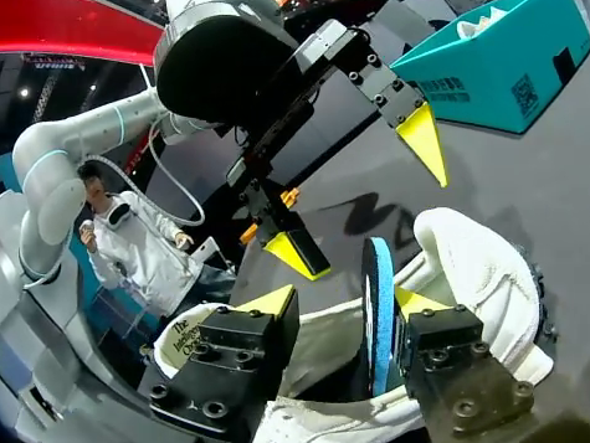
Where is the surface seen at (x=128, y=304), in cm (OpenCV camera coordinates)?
(-131.5, 66.8, 168.7)

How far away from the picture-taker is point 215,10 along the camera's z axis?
96mm

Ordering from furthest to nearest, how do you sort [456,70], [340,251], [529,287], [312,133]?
1. [312,133]
2. [340,251]
3. [456,70]
4. [529,287]

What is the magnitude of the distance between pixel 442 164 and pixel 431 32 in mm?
684

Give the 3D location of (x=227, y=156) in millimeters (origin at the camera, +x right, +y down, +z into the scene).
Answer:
(-681, -623, 2514)

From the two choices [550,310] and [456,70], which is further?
[456,70]

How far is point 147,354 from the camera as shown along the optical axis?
0.96m

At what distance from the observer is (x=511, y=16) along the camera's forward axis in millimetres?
157

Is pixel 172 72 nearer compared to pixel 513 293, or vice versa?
pixel 513 293

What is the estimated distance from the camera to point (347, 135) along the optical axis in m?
2.40

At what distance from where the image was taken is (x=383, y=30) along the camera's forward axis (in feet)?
6.23

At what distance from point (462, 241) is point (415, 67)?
41.1 cm

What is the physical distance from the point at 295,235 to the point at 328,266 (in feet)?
0.10

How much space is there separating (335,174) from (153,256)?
114.4cm

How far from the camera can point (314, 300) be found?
35.1 centimetres

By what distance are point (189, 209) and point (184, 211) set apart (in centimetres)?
6.9

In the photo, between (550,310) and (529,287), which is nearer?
(529,287)

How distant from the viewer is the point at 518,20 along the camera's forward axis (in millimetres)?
156

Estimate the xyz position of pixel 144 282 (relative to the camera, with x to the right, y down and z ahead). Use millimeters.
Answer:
(-846, 352, 1274)

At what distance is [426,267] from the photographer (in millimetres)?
127

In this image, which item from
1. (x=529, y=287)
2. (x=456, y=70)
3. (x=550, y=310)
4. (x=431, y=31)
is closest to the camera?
(x=529, y=287)

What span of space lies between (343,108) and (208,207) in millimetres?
1704

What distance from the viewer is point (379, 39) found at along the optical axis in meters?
1.94
